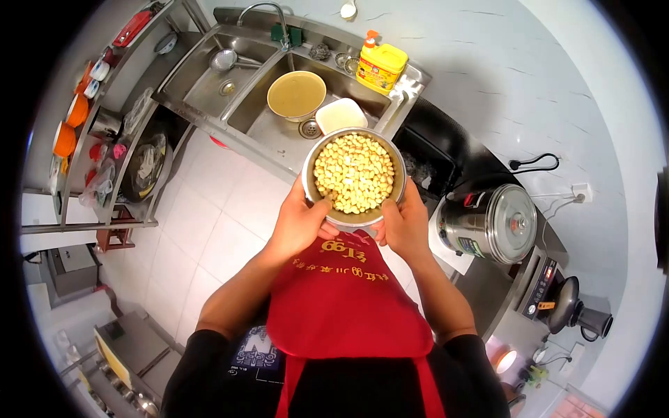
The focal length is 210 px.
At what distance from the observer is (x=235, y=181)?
1349mm

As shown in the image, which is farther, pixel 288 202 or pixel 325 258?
pixel 325 258

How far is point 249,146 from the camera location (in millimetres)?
683

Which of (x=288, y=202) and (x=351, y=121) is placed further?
(x=351, y=121)

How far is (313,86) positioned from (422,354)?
2.911 feet

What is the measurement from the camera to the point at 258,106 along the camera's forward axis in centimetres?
77.0

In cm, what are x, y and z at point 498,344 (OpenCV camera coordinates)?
(81.1, 65.9, 77.5)

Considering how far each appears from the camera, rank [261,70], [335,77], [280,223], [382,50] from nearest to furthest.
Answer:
[280,223]
[382,50]
[261,70]
[335,77]

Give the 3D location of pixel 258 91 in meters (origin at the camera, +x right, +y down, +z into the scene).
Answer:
(-0.364, -0.536, 0.716)

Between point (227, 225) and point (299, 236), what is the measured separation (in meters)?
1.39

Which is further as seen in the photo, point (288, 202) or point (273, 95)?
point (273, 95)

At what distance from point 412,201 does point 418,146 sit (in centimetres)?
93.9

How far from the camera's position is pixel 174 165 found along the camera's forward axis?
1225mm

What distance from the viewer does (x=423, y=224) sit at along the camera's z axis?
1.000 feet

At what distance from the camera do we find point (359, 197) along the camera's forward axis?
0.37 metres

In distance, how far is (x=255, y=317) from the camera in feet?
0.99

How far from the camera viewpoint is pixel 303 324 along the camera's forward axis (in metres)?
0.23

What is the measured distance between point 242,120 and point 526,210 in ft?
4.49

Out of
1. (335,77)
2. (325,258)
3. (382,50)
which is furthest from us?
(335,77)

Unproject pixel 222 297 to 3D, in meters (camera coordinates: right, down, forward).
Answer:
(-0.203, 0.127, 0.290)

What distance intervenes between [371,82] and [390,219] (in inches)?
23.57

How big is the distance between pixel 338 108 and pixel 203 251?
4.713 ft

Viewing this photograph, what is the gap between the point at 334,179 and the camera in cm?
35.3
